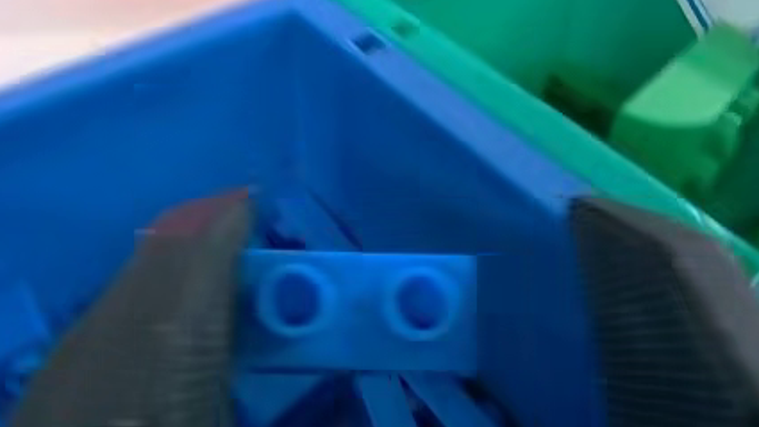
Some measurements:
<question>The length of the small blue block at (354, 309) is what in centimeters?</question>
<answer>3.3</answer>
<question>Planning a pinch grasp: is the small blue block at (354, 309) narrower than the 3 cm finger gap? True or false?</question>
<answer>True</answer>
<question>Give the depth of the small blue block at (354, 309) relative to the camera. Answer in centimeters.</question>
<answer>9.7</answer>
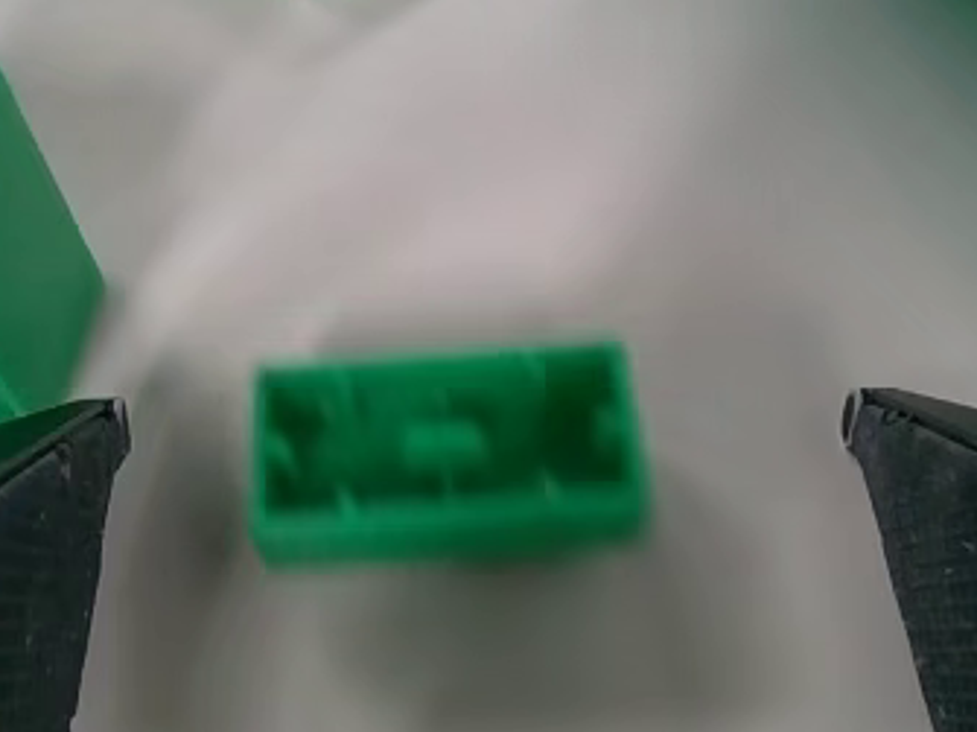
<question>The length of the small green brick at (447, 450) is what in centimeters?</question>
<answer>3.3</answer>
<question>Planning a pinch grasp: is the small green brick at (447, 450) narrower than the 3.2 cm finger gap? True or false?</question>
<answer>True</answer>
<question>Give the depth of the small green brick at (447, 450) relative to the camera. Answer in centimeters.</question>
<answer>10.1</answer>
